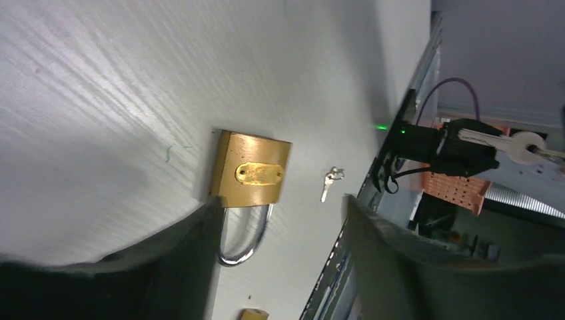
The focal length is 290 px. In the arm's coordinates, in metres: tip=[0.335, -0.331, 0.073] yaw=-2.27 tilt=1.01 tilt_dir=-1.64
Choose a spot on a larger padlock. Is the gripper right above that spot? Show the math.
Larger padlock: at (252, 157)
Where the gripper would land: (211, 171)
Gap right in the picture ~ 0.028 m
Gap up in the picture ~ 0.004 m
Picture right, in the arm's axes = (cos(yaw), sin(yaw)) = (cos(-2.27), sin(-2.27)) = (-0.644, -0.765)
Picture up, in the arm's axes = (-sin(yaw), cos(yaw)) = (0.765, -0.644)
Move = gap right * picture right + gap up * picture up = 0.028 * (-0.644, -0.765) + 0.004 * (0.765, -0.644) = (-0.015, -0.024) m
New position = tip + move = (0.335, -0.331) + (-0.015, -0.024) = (0.320, -0.355) m
Length of the move = sqrt((-0.015)**2 + (-0.024)**2) = 0.028 m
Lined up (within 0.02 m)? 0.028 >= 0.02, so no
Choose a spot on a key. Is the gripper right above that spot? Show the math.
Key: at (328, 180)
Where the gripper would land: (211, 171)
Gap right in the picture ~ 0.171 m
Gap up in the picture ~ -0.070 m
Picture right, in the arm's axes = (cos(yaw), sin(yaw)) = (cos(-2.27), sin(-2.27)) = (-0.644, -0.765)
Picture up, in the arm's axes = (-sin(yaw), cos(yaw)) = (0.765, -0.644)
Move = gap right * picture right + gap up * picture up = 0.171 * (-0.644, -0.765) + (-0.070) * (0.765, -0.644) = (-0.164, -0.086) m
New position = tip + move = (0.335, -0.331) + (-0.164, -0.086) = (0.171, -0.417) m
Length of the move = sqrt((-0.164)**2 + (-0.086)**2) = 0.185 m
Lined up (within 0.02 m)? 0.185 >= 0.02, so no
